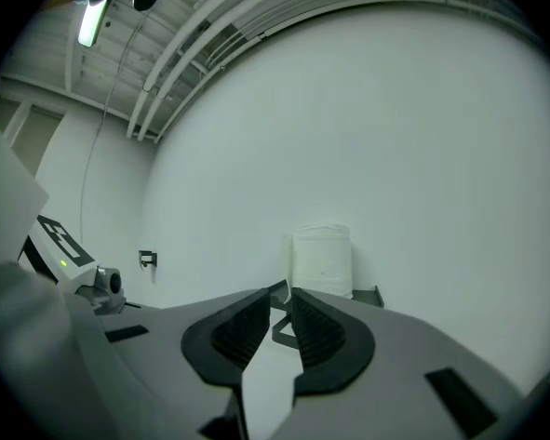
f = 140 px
What is the distance between the camera and the roll at pixel column 323, row 260? Give it in meters.
about 0.172m

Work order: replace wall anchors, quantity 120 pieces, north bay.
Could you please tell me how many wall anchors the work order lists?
The work order lists 120 pieces.

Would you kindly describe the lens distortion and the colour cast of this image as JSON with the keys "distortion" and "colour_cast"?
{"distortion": "strong wide-angle curvature", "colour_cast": "slightly green"}

How far is the surface at column 181, row 109 from where the picture was taken? Give it in meters.
about 1.162m

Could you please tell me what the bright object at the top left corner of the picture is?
A ceiling light

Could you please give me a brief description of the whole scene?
A wide-angle view looks past the dark fingers of a gripper towards a large, plain pale wall. A white, roughly cylindrical object stands in front of the wall, and some equipment with a black-and-white marker is at the left. Pipes run along the ceiling above.

In the actual world, the roll at pixel column 323, row 260 is how far from the surface at column 153, row 252? Give it in meters.
about 1.196m

From the camera, how far is the surface at column 153, row 252? Give it in meters.
about 0.844m

